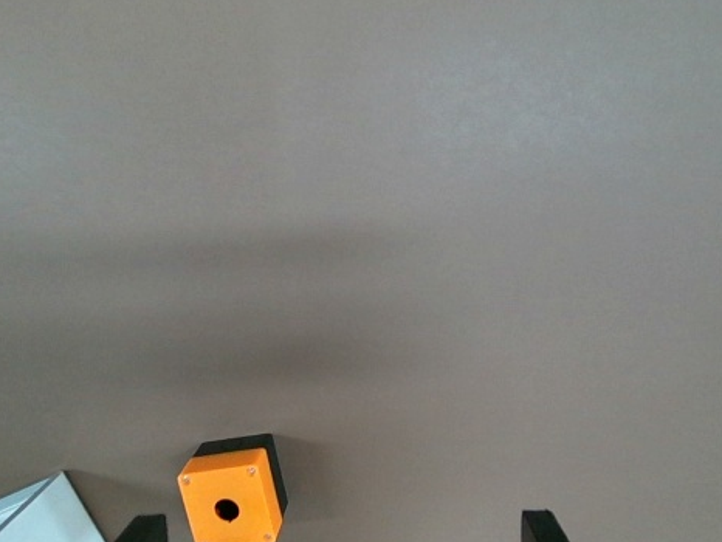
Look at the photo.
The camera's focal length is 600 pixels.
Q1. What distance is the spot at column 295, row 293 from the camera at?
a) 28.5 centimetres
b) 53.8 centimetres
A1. b

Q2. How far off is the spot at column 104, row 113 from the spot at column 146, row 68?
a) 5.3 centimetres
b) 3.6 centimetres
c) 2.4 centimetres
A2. a

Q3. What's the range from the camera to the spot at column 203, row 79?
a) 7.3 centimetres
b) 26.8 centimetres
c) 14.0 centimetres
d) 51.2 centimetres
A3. d

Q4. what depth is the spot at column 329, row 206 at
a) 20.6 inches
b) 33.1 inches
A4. a

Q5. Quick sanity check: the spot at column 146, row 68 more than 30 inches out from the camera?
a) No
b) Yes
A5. a

